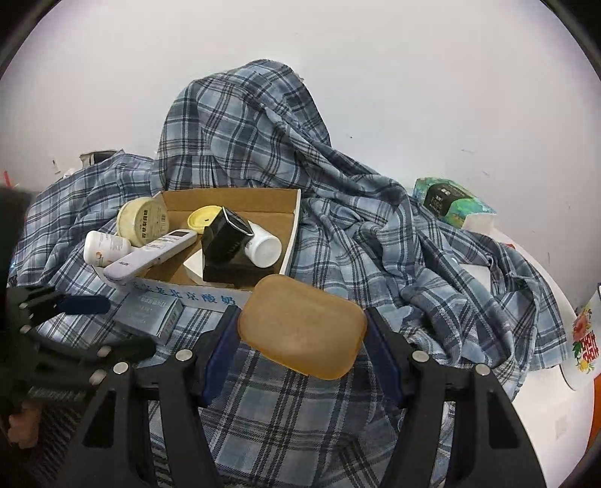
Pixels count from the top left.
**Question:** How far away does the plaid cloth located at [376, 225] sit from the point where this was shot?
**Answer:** 0.241 m

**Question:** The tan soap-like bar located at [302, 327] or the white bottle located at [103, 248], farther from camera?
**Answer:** The white bottle

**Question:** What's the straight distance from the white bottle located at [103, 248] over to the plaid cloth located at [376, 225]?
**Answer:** 0.305 m

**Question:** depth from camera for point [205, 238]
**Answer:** 0.204 m

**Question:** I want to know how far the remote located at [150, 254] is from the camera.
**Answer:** 0.205 m

